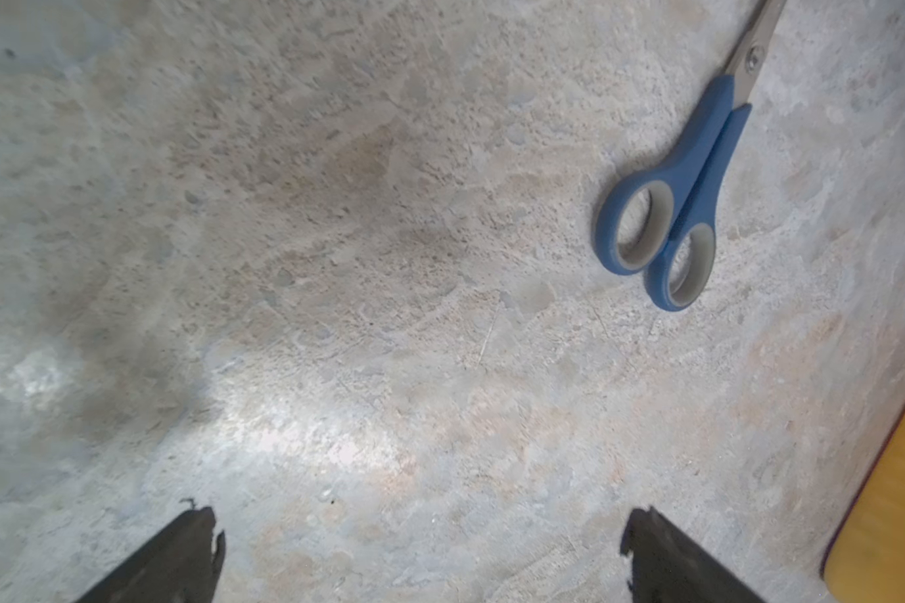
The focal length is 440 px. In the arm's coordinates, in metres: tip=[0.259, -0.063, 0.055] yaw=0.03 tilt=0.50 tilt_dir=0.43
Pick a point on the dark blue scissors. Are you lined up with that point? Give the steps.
Dark blue scissors: at (684, 182)
Spot straight below the gripper: (357, 415)
Error right in the image ≈ 0.122 m
Error up in the image ≈ 0.061 m
Image right, in the arm's axes = (cos(yaw), sin(yaw)) = (cos(0.03), sin(0.03)) = (1.000, 0.030)
Image up, in the arm's axes = (-sin(yaw), cos(yaw)) = (-0.030, 1.000)
Move = error right × image right + error up × image up = 0.122 × (1.000, 0.030) + 0.061 × (-0.030, 1.000) = (0.120, 0.065) m
Goal = tip + move = (0.259, -0.063) + (0.120, 0.065) = (0.379, 0.002) m
Length of the move = √(0.120² + 0.065²) = 0.136 m
Lined up (within 0.02 m)? 0.136 ≥ 0.02, so no
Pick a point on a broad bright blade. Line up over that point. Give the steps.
Broad bright blade: at (745, 64)
Spot straight below the gripper: (357, 415)
Error right in the image ≈ 0.149 m
Error up in the image ≈ 0.100 m
Image right, in the arm's axes = (cos(yaw), sin(yaw)) = (cos(0.03), sin(0.03)) = (1.000, 0.030)
Image up, in the arm's axes = (-sin(yaw), cos(yaw)) = (-0.030, 1.000)
Move = error right × image right + error up × image up = 0.149 × (1.000, 0.030) + 0.100 × (-0.030, 1.000) = (0.146, 0.104) m
Goal = tip + move = (0.259, -0.063) + (0.146, 0.104) = (0.405, 0.041) m
Length of the move = √(0.146² + 0.104²) = 0.179 m
Lined up already (within 0.02 m)? 0.179 ≥ 0.02, so no
